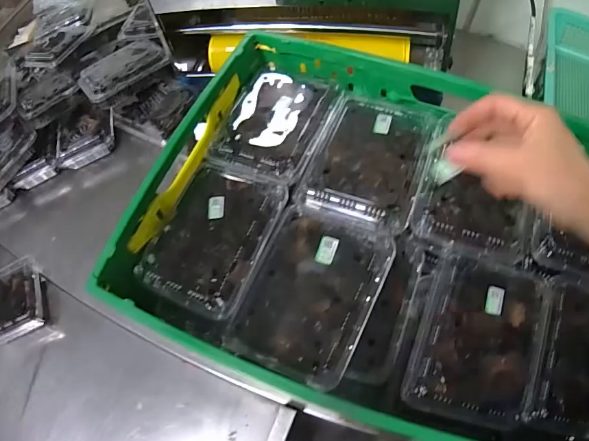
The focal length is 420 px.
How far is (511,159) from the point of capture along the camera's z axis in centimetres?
25.2

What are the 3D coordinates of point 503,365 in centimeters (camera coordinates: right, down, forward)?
(20.0, 14.7, 36.0)

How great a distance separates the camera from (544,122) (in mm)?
242

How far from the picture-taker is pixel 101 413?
559mm

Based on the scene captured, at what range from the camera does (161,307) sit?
0.48 m

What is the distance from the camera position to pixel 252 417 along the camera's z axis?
1.755 ft

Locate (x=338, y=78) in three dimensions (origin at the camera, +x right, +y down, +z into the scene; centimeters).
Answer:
(5.7, -19.6, 55.3)

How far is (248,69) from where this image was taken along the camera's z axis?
0.57m

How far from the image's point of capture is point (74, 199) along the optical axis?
2.487ft

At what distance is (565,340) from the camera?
1.178ft

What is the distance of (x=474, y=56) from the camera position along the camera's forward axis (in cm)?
86.0
